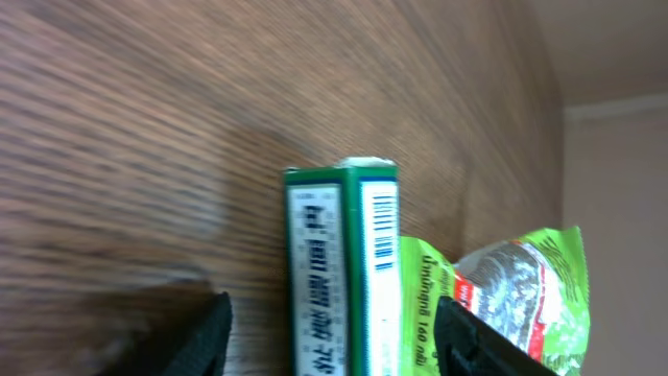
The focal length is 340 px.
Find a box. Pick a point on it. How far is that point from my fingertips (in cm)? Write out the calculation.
Where the fingertips would meet: at (329, 311), depth ≈ 9.5 cm
Box: at (341, 196), depth ≈ 9.7 cm
Ahead = object depth - fingertip depth = 9.7 - 9.5 = 0.2 cm
Right of the fingertips ≈ 0.3 cm
Down from the fingertips ≈ -3.2 cm
Straight-line distance = √(ahead² + right² + down²) = √(0.2² + 0.3² + (-3.2)²) = 3.2 cm
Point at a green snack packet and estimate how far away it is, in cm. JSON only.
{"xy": [518, 282], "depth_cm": 17.2}
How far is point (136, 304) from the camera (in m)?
0.082
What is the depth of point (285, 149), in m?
0.119
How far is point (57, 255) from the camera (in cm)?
7.1
